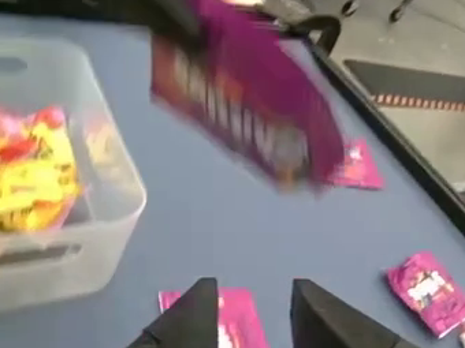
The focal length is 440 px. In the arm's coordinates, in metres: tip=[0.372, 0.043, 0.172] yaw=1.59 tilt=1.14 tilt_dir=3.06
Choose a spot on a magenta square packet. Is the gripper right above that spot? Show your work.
Magenta square packet: at (242, 88)
Going straight down, the gripper lands: below the image
Error right in the image ≈ -0.007 m
Error up in the image ≈ 0.062 m
Image right, in the arm's axes = (cos(yaw), sin(yaw)) = (cos(1.59), sin(1.59)) = (-0.019, 1.000)
Image up, in the arm's axes = (-sin(yaw), cos(yaw)) = (-1.000, -0.019)
Move = error right · image right + error up · image up = -0.007 · (-0.019, 1.000) + 0.062 · (-1.000, -0.019) = (-0.062, -0.008) m
Goal = tip + move = (0.372, 0.043) + (-0.062, -0.008) = (0.310, 0.035) m
Distance to move = √((-0.062)² + (-0.008)²) = 0.063 m
Lined up (within 0.02 m)? 0.063 ≥ 0.02, so no
